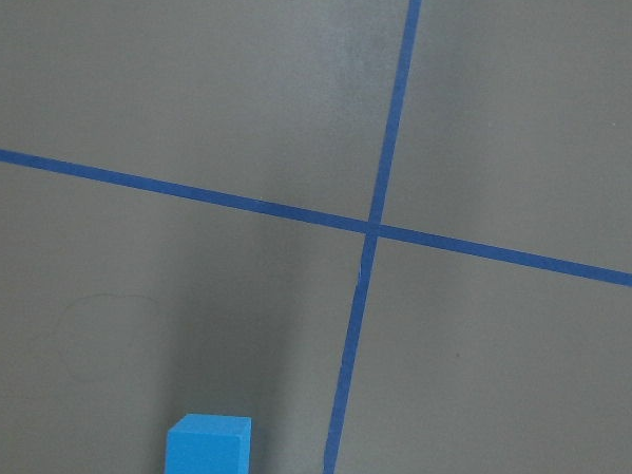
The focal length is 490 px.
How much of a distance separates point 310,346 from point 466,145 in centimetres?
20.6

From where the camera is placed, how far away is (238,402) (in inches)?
14.73

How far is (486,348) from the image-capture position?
0.376 m

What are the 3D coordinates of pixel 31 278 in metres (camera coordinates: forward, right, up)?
(0.390, -0.230, -0.033)

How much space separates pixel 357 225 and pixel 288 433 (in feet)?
0.555

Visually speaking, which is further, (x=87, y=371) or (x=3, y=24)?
(x=3, y=24)

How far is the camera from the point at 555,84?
1.329ft

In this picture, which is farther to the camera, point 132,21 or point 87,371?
point 132,21

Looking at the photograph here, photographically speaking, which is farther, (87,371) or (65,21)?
(65,21)

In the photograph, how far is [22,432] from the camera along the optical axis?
374 millimetres

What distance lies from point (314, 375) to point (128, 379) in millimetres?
146

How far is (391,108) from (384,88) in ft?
0.061

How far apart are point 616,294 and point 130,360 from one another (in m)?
0.383

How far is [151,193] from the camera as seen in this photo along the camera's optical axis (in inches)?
15.70

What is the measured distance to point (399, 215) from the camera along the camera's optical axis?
39.2cm

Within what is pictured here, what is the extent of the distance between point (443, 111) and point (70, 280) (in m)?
0.334

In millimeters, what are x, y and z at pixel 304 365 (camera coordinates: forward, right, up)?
(377, -9, -100)

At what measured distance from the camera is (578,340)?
37.6 cm

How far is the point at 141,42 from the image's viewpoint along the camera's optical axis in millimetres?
418

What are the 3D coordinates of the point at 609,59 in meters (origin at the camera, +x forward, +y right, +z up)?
(0.407, 0.245, 0.148)

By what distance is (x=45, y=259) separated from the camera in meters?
0.392
